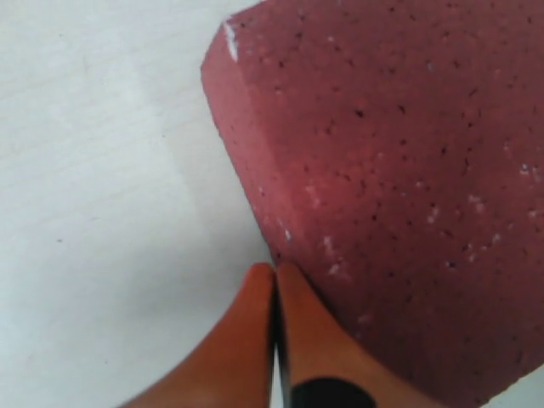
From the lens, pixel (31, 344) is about 12.7 centimeters away.
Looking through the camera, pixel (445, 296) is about 10.2 centimeters away.
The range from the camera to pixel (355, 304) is 9.8 centimeters.
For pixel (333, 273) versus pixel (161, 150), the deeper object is pixel (161, 150).
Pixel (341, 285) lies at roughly 9.8 centimeters from the camera.
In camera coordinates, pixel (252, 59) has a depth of 9.5 centimeters.
